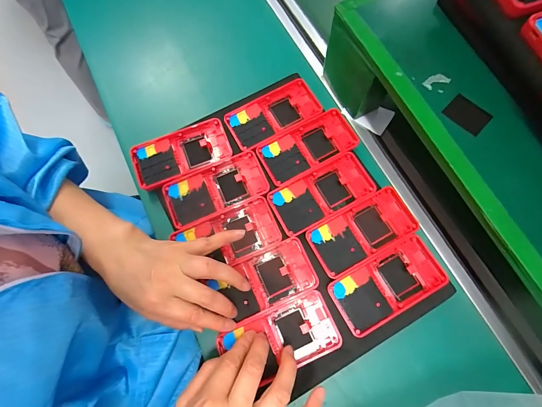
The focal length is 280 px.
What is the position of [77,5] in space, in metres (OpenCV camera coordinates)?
(-0.585, -0.599, 0.836)

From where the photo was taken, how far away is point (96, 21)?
0.855 metres

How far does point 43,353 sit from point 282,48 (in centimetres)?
60.7

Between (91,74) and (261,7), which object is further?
(91,74)

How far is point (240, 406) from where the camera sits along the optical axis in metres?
0.221

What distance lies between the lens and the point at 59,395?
25.9 cm

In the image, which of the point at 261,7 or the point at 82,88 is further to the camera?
the point at 82,88

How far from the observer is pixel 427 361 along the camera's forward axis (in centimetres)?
29.9

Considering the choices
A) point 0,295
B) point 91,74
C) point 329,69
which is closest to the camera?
point 0,295

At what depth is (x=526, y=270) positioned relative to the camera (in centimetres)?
23.5

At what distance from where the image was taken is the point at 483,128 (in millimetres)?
268

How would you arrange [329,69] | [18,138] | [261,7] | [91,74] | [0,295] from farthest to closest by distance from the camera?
[91,74], [261,7], [329,69], [18,138], [0,295]

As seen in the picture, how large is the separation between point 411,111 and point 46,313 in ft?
1.219

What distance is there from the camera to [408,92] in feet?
0.926

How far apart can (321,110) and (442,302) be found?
0.895 feet

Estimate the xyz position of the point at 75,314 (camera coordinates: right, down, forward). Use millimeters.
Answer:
(-169, 96, 239)

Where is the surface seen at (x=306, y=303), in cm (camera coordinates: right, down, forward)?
(3.9, 11.0, 30.4)

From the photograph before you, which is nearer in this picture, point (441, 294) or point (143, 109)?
point (441, 294)

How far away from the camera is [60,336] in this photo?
224 millimetres

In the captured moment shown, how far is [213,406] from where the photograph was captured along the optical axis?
219 mm

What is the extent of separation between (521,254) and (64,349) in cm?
38.7

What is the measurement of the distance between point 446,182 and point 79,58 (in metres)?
1.139

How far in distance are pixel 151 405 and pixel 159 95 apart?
0.924 meters
